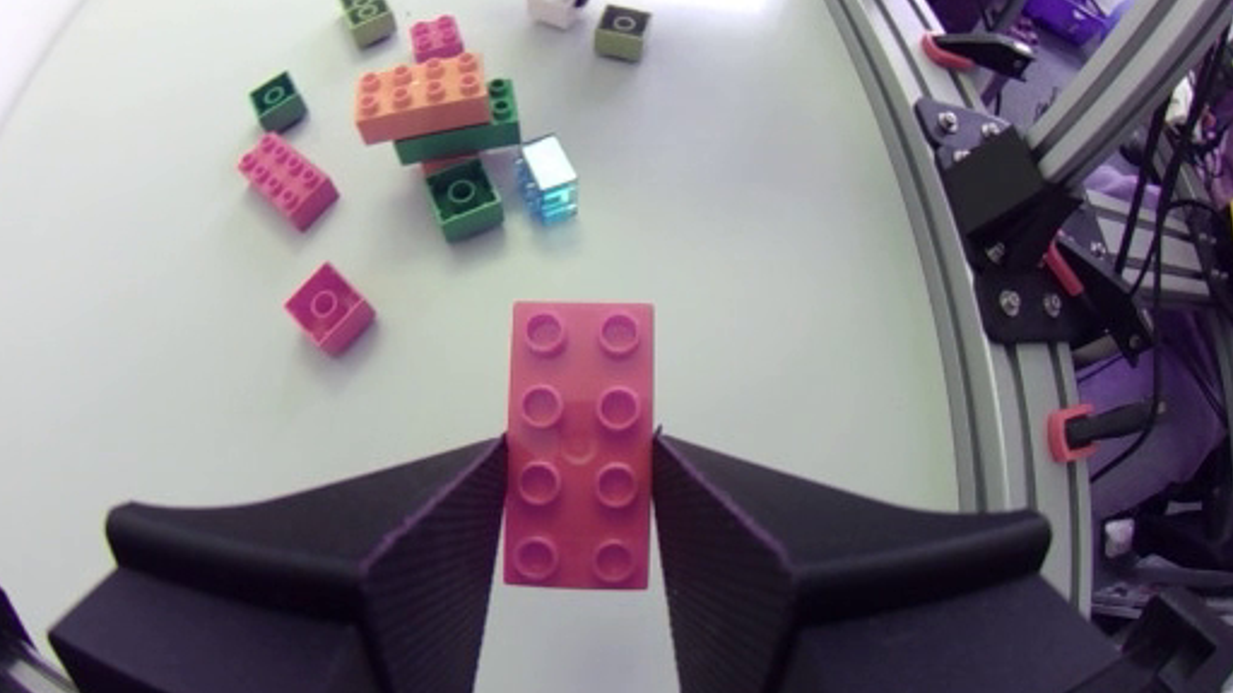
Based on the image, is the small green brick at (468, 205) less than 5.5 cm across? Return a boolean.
True
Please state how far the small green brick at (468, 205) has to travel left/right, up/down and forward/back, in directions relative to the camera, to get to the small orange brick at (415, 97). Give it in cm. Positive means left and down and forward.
2.2, -4.8, -2.8
